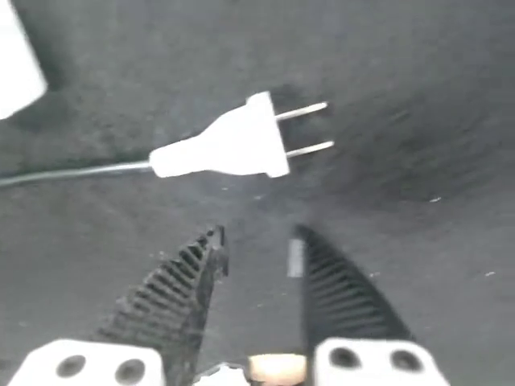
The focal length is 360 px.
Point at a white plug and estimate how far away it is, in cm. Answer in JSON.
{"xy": [242, 144], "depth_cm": 10.9}
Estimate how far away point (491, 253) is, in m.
0.14
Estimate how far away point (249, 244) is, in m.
0.14
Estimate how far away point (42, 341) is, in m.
0.18
